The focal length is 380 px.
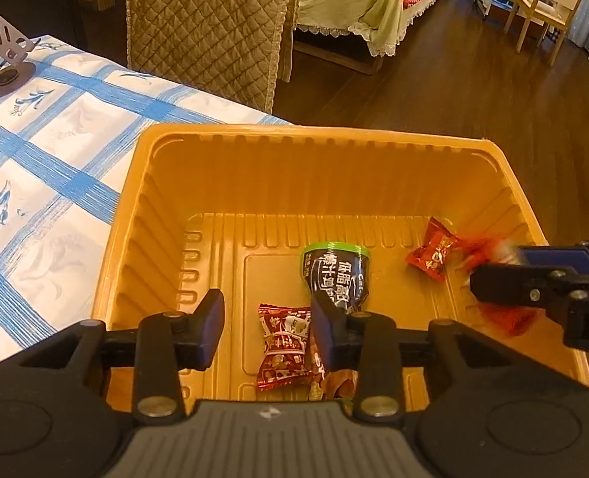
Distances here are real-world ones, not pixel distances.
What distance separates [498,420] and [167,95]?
39.0cm

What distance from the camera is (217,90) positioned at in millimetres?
816

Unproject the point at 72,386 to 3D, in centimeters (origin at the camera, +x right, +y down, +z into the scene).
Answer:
(-4.2, 3.0, 6.1)

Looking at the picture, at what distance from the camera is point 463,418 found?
0.06 m

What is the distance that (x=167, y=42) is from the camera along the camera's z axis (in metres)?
0.76

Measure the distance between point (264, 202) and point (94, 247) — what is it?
0.435 ft

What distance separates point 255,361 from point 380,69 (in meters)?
1.95

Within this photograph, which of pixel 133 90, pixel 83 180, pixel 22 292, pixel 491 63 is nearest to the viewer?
pixel 22 292

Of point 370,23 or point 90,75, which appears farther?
point 370,23

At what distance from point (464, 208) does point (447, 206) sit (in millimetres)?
15

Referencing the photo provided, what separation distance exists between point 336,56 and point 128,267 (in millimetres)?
1889

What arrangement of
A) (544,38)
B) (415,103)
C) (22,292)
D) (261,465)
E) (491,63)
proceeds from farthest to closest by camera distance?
(544,38), (491,63), (415,103), (22,292), (261,465)

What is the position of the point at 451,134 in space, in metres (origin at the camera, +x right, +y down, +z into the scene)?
(0.737, -0.470, 1.618)

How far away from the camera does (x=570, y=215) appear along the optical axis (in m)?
1.44

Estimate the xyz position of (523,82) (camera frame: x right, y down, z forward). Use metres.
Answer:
(1.599, -1.027, 2.104)

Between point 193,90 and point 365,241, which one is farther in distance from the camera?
point 193,90

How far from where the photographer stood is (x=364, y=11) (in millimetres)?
1501

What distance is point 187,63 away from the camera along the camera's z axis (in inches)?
30.97

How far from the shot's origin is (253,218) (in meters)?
0.28

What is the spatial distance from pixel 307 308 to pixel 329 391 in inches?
2.12

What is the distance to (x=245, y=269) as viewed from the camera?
0.26m

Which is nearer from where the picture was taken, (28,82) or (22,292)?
(22,292)

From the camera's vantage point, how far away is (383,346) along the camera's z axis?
86 mm
